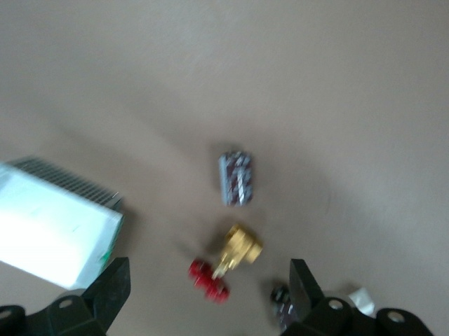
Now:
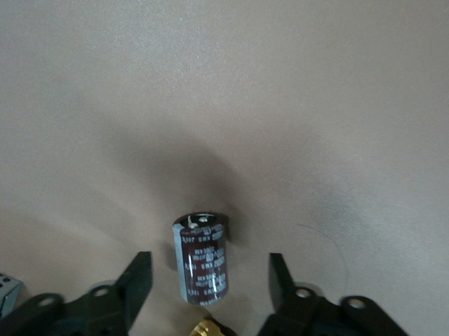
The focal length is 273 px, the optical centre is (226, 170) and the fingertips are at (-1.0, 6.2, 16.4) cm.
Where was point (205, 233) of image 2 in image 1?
[239, 159]
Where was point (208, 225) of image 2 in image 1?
[241, 154]
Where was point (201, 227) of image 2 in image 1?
[237, 156]
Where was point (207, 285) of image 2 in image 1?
[238, 193]
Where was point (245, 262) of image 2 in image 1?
[262, 185]
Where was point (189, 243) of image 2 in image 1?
[229, 167]
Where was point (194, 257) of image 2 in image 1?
[231, 176]
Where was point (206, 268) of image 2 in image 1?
[238, 182]
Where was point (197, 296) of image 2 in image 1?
[232, 201]
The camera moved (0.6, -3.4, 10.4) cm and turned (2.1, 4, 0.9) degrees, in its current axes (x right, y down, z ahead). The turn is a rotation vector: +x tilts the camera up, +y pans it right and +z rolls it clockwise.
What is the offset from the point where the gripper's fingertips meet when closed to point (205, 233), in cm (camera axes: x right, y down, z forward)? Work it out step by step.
In image 1: (239, 159)
Lens distortion: small
Corrected for the turn = (239, 159) rotated by (-2.1, -4, -0.9) degrees = (220, 169)
Disparity in y = 169 - 233 = -64 px
Pixels from centre = 169 - 170 = -1 px
Depth = (focal length · move down - pixels from centre · move ahead) / disparity = (273 · (-3.4) - (-1) · 10.4) / (-64) = (-928.2 - (-10.4)) / (-64) = -917.8 / (-64) = 14.3 cm
Right of the camera = (x - centre x) · depth / focal length = (205 - 226) · 14.3 / 273 = -1.1 cm
Down from the camera = (y - centre y) · depth / focal length = (233 - 170) · 14.3 / 273 = 3.3 cm
From the fingertips = (right, down, depth) - fingertips = (-1.1, 3.3, 14.3) - (-1.0, 6.2, 16.4) = (-0.1, -2.9, -2.1) cm
If I closed now, would that point be between the fingertips? no
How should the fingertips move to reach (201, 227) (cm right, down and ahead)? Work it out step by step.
In image 1: (237, 156)
Lens distortion: small
Corrected for the turn = (237, 156) rotated by (-2.1, -4, -0.9) degrees = (218, 166)
Disparity in y = 166 - 227 = -61 px
Pixels from centre = 166 - 170 = -4 px
Depth = (focal length · move down - pixels from centre · move ahead) / disparity = (273 · (-3.4) - (-4) · 10.4) / (-61) = (-928.2 - (-41.6)) / (-61) = -886.6 / (-61) = 14.5 cm
Right of the camera = (x - centre x) · depth / focal length = (201 - 226) · 14.5 / 273 = -1.3 cm
Down from the camera = (y - centre y) · depth / focal length = (227 - 170) · 14.5 / 273 = 3.0 cm
From the fingertips = (right, down, depth) - fingertips = (-1.3, 3.0, 14.5) - (-1.0, 6.2, 16.4) = (-0.3, -3.2, -1.9) cm
If I closed now, would that point be between the fingertips? no
